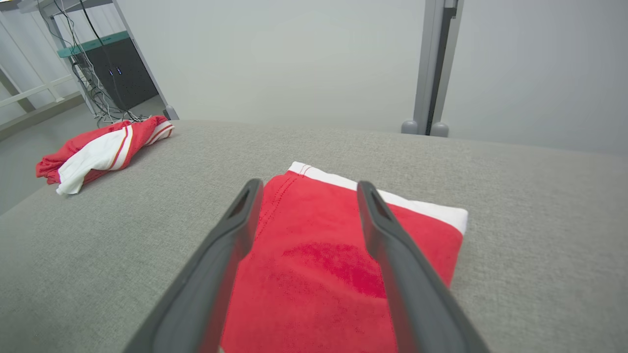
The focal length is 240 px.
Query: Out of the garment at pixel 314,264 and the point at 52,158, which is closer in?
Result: It looks like the garment at pixel 314,264 is nearer.
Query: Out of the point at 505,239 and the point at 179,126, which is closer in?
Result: It looks like the point at 505,239 is nearer.
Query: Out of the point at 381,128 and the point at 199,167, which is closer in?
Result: It looks like the point at 199,167 is nearer.
